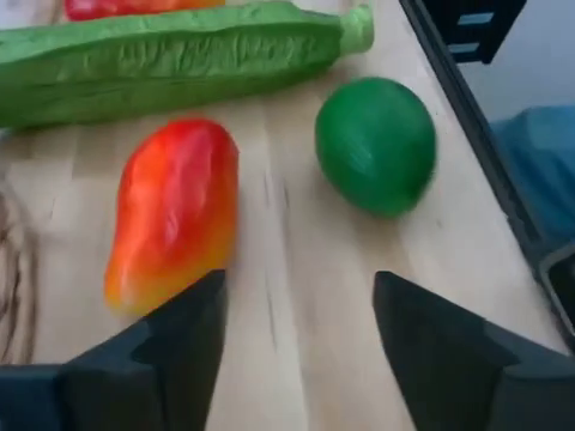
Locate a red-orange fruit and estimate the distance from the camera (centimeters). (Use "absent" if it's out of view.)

<174, 208>, 18.1cm

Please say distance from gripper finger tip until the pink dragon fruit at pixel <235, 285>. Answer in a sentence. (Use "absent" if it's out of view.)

absent

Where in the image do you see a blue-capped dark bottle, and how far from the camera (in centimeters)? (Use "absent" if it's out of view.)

absent

